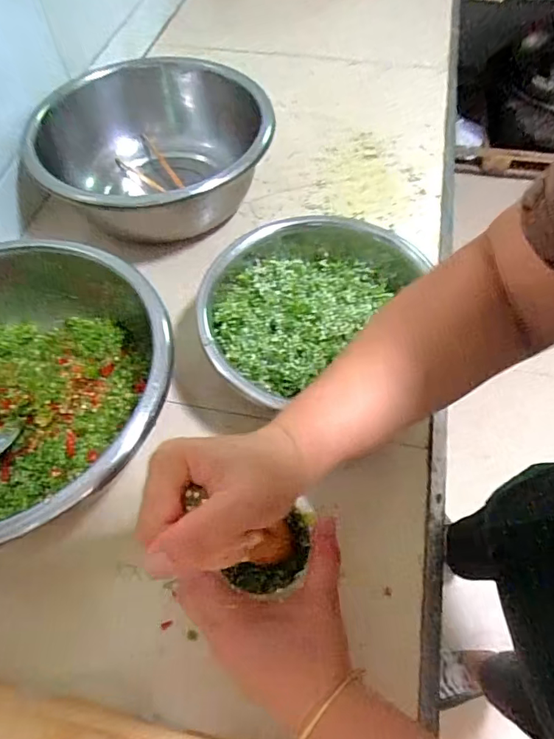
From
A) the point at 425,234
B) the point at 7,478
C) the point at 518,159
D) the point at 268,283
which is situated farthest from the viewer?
the point at 518,159

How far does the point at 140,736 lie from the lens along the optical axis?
0.370 metres

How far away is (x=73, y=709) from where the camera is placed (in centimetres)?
37.9

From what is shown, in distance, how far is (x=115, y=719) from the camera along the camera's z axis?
1.240 ft

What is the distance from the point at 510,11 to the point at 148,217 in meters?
1.638

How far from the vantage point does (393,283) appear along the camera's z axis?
58.3 cm

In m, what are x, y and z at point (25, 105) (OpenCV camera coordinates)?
(-0.425, -0.446, 0.806)

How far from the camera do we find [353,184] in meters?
0.751

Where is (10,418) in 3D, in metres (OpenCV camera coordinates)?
(-0.261, 0.048, 0.468)

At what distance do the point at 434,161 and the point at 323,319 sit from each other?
0.418m

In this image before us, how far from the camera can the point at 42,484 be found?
47.2 cm

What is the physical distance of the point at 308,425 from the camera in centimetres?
29.8

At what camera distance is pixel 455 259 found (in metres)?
0.346

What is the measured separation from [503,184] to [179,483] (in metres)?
2.031

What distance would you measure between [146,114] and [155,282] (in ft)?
0.929

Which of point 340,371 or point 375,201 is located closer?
point 340,371

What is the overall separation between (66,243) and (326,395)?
37.4 centimetres

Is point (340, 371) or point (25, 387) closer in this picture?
point (340, 371)

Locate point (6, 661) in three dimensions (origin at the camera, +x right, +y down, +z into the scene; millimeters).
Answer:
(-236, 254, 416)

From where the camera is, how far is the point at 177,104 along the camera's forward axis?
0.723m

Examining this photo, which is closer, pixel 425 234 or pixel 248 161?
pixel 248 161

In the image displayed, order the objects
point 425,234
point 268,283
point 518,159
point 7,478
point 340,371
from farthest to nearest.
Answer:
point 518,159, point 425,234, point 268,283, point 7,478, point 340,371

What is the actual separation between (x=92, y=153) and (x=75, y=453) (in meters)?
0.480
